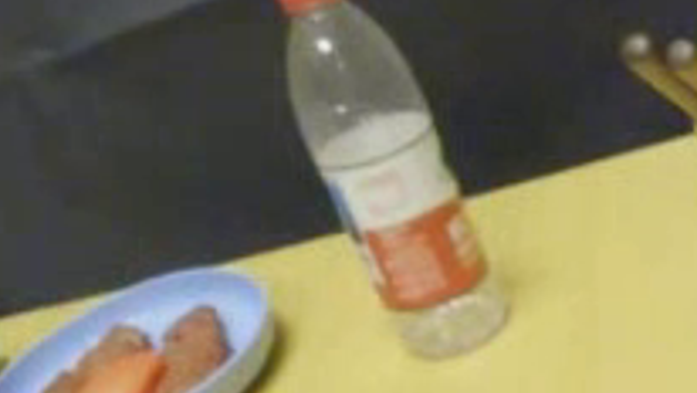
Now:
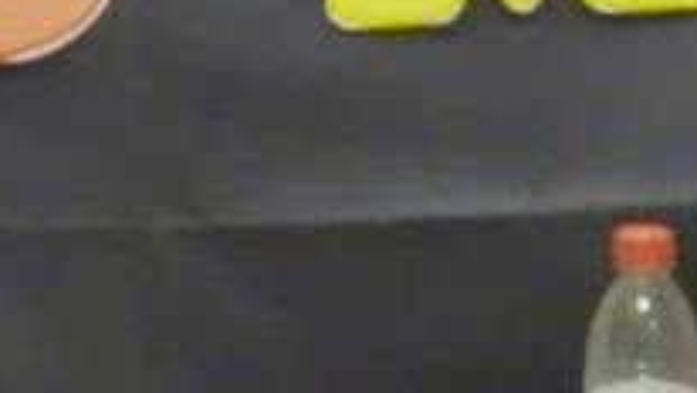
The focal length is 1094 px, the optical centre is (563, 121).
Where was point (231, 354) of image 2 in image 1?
[133, 169]
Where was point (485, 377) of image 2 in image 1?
hidden
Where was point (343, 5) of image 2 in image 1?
out of view
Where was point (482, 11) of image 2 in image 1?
out of view
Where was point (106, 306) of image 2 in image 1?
[13, 157]
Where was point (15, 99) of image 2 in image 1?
out of view
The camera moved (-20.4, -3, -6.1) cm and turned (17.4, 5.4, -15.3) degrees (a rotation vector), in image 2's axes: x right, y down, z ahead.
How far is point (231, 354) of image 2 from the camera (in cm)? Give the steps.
Match in image 1: (133, 169)
Lens distortion: too large to triangulate
Depth ~ 87.4 cm
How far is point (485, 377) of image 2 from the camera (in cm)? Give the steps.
Match in image 1: hidden, so can't triangulate
Depth ~ 88.6 cm
